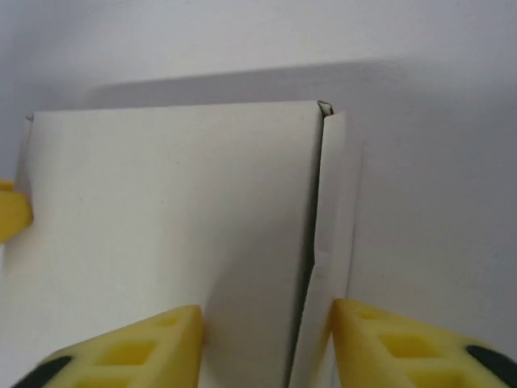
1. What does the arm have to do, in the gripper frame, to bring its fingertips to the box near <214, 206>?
Measured from the fingertips in the end effector's frame, the box near <214, 206> lies 0.015 metres left, 0.027 metres up and 0.017 metres forward.
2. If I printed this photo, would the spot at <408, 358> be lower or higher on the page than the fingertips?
In the photo, the spot at <408, 358> appears lower than the fingertips.
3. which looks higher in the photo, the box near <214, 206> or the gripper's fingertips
In the photo, the box near <214, 206> appears higher than the gripper's fingertips.
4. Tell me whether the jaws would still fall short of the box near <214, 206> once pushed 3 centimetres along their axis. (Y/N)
N.
